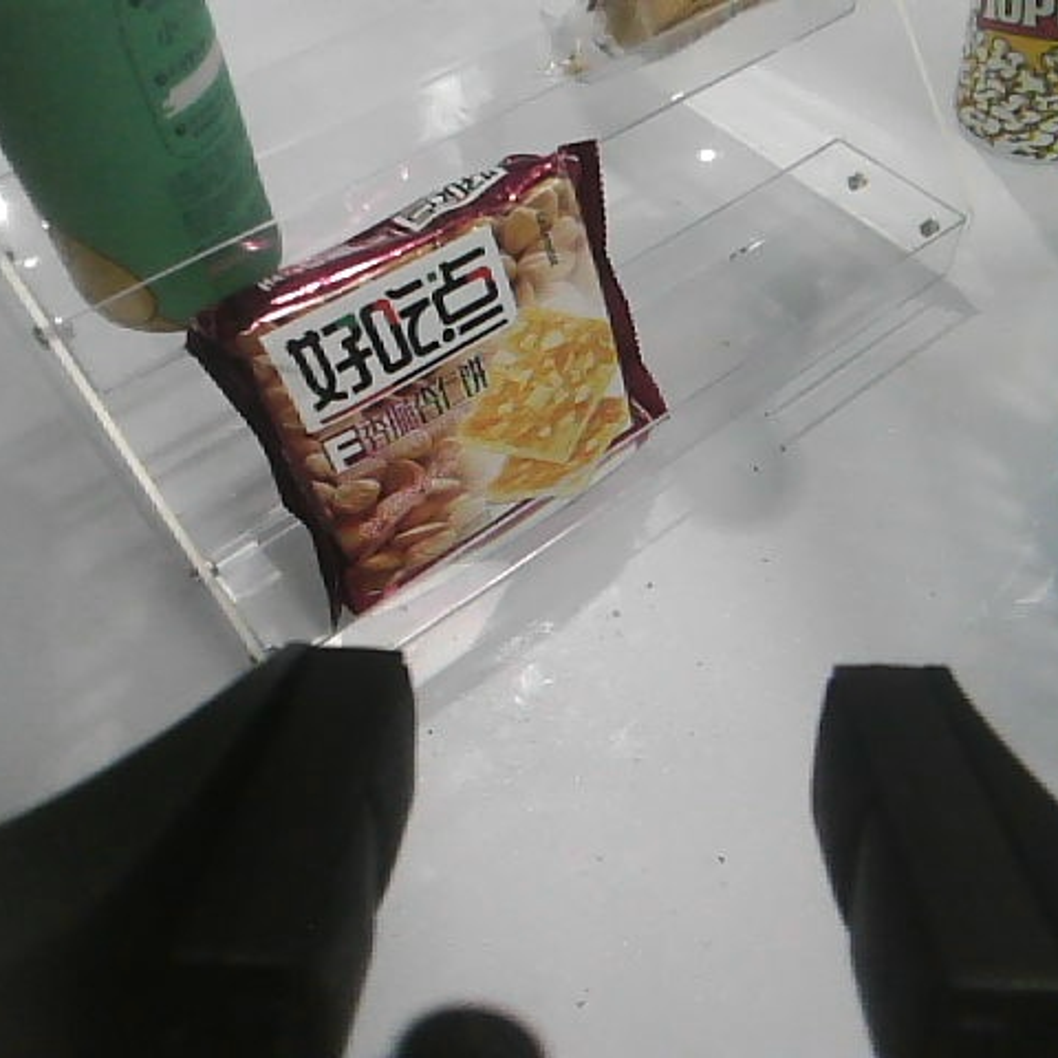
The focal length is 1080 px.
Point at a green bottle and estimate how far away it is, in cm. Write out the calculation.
Pixel: (106, 100)
Edge pixels: (23, 180), (228, 77)
Apparent size = √((228 - 23)² + (180 - 77)²) = 229 px
Real size ≈ 6.2 cm
Depth = focal length · real size / apparent size = 1080 · 6.2 / 229 = 29.2 cm
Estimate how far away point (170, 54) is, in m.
0.28
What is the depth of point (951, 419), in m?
0.45
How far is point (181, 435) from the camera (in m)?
0.45
